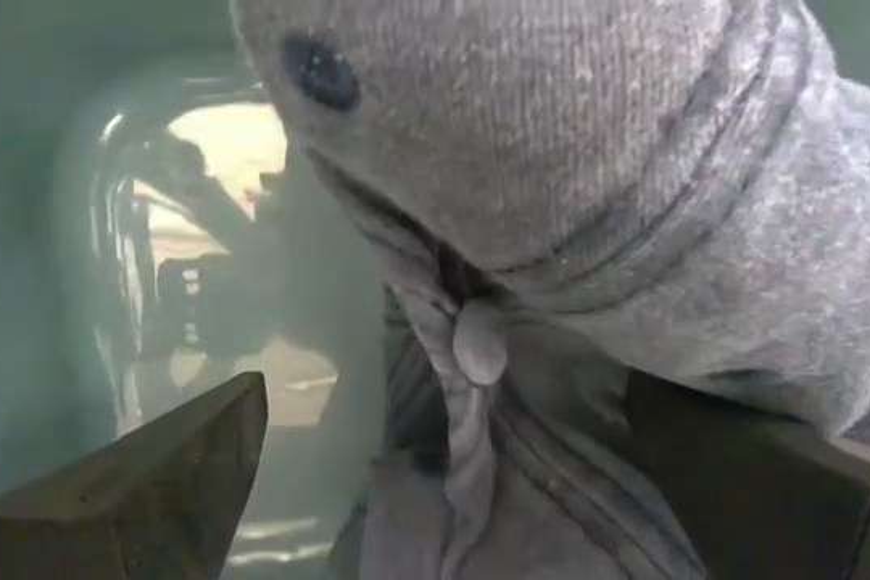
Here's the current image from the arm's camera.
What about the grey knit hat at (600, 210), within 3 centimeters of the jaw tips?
No
